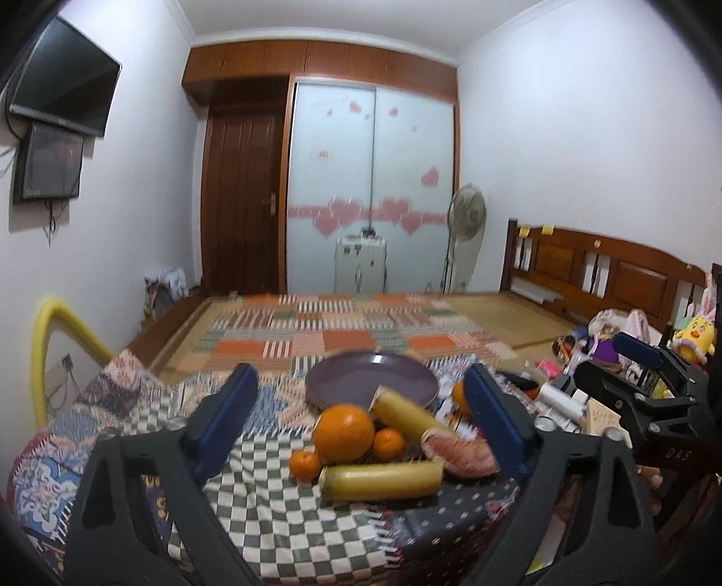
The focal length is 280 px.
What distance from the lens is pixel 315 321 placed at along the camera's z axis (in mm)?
1156

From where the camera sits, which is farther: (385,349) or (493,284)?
(493,284)

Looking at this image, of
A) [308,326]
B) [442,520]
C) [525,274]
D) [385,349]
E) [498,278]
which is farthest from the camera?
[498,278]

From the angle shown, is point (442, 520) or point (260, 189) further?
point (260, 189)

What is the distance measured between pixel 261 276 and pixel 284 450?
2675mm

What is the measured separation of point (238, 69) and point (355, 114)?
114.3cm

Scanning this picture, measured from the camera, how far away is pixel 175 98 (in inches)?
59.36

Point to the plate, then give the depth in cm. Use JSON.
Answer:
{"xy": [357, 377], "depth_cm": 42.3}

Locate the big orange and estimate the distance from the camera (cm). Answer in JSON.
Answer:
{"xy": [343, 434], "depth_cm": 24.5}

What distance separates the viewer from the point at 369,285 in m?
2.006

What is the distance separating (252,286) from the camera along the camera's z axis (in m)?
2.756

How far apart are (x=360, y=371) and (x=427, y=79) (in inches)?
106.29

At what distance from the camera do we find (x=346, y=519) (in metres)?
0.186

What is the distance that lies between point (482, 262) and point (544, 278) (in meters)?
0.707

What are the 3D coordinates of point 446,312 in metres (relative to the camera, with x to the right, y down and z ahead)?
(0.427, 0.109, 1.350)

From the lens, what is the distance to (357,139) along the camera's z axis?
2079 millimetres

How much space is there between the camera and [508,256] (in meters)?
1.717

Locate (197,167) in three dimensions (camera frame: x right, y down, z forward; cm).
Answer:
(-171.4, -127.9, 231.5)

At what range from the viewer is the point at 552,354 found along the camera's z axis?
2.915ft

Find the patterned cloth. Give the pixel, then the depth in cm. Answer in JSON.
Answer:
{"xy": [280, 510], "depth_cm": 18.9}
